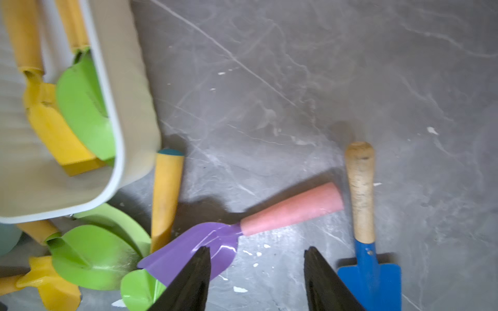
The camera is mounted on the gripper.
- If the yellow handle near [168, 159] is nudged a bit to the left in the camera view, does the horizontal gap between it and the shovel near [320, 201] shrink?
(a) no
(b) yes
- a
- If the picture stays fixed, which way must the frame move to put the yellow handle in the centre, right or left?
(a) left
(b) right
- a
